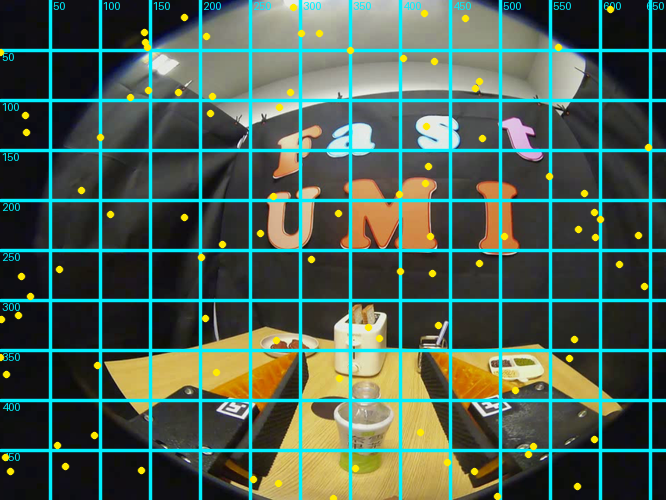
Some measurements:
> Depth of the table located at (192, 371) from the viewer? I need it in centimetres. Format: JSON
{"estimate_cm": 41.8}
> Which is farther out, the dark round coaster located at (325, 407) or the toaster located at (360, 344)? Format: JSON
{"estimate": "toaster"}
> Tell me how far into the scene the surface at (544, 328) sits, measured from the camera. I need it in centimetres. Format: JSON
{"estimate_cm": 47.8}
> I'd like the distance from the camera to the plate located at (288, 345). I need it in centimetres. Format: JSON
{"estimate_cm": 66.7}
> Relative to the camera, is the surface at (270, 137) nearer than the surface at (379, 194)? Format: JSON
{"estimate": false}
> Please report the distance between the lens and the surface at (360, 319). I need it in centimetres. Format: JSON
{"estimate_cm": 58.6}
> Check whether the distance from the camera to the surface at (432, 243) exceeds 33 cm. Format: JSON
{"estimate": true}
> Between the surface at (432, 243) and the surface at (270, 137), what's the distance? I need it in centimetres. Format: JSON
{"estimate_cm": 110.6}
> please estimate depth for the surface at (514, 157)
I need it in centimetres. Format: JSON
{"estimate_cm": 58.3}
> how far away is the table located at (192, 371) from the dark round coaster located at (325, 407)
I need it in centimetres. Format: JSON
{"estimate_cm": 36.0}
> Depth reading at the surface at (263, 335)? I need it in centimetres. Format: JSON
{"estimate_cm": 77.7}
